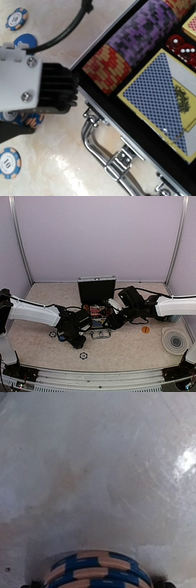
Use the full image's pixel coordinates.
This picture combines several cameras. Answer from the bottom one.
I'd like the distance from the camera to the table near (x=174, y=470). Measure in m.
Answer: 0.082 m.
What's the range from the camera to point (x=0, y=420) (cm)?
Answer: 7.5 cm.
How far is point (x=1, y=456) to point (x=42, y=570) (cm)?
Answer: 4.1 cm.
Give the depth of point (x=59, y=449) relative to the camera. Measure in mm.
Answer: 79 mm.
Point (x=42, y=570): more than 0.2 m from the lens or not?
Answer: Nope.
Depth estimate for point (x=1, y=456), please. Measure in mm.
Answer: 79 mm.
